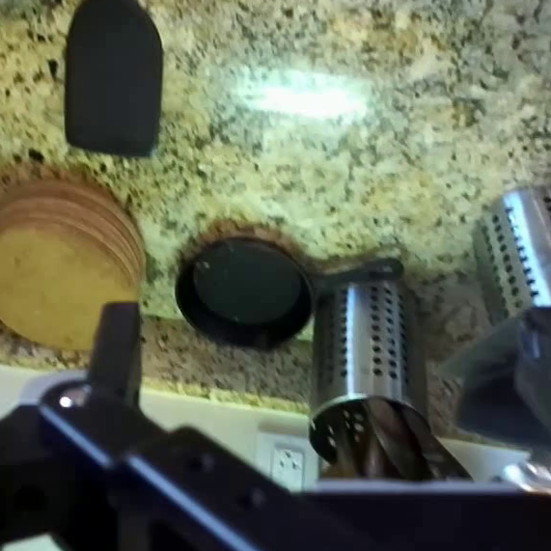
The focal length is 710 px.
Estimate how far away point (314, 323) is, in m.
0.856
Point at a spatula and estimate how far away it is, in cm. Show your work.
Pixel: (112, 73)
Edge pixels: (66, 41), (161, 41)
Size in the image = 161 - 66 = 95 px
Real size ≈ 9.3 cm
Distance from the camera = focal length · real size / size in the image = 710 · 9.3 / 95 = 69.5 cm
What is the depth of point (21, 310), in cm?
81.9
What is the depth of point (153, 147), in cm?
72.6
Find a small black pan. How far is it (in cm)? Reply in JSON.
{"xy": [247, 291], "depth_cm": 83.3}
